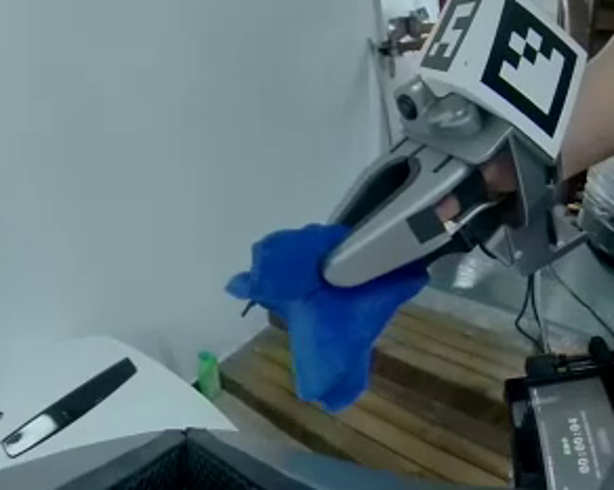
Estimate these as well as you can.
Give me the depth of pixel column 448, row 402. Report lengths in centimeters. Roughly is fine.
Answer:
Approximately 102 cm.
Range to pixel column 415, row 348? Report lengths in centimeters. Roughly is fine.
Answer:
Approximately 115 cm.
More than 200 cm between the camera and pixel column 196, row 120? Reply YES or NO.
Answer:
NO.
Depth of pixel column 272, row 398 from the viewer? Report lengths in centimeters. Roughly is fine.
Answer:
Approximately 103 cm.
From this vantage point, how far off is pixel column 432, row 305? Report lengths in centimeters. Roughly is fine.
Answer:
Approximately 137 cm.
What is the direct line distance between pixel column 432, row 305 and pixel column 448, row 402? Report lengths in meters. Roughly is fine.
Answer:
Approximately 0.43 m.
